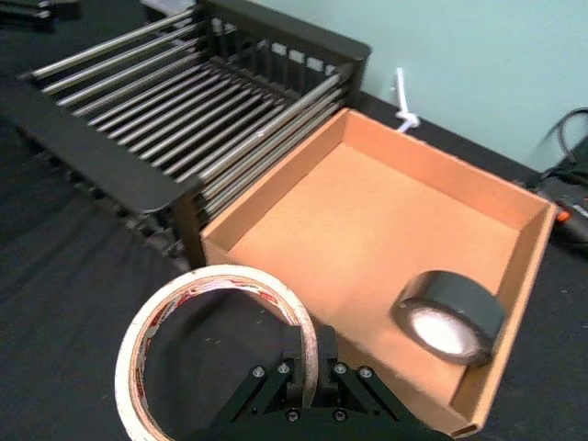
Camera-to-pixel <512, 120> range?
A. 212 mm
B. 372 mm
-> B. 372 mm
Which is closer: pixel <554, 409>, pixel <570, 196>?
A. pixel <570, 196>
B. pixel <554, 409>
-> B. pixel <554, 409>
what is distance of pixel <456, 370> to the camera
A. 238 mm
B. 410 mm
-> A. 238 mm
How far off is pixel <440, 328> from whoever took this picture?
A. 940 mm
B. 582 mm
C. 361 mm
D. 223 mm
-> D. 223 mm
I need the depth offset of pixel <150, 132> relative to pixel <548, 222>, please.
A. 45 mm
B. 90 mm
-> B. 90 mm
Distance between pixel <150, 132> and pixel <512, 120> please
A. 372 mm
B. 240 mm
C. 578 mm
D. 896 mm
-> A. 372 mm
